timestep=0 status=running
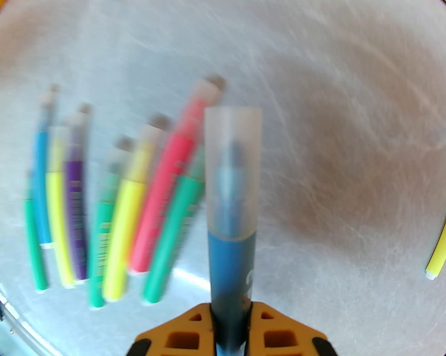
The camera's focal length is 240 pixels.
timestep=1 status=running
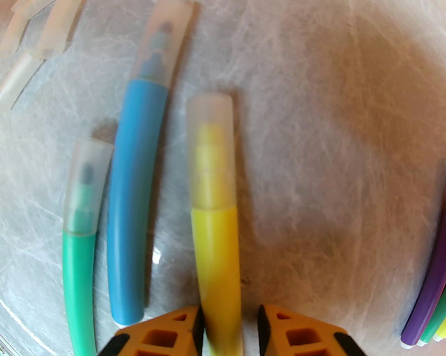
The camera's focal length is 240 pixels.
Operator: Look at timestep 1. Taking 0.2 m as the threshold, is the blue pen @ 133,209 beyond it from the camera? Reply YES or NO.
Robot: NO
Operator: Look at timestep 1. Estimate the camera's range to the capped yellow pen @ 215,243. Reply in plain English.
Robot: Depth: 0.075 m.
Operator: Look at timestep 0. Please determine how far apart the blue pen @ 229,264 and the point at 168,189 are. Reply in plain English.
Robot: I'd say 0.082 m.
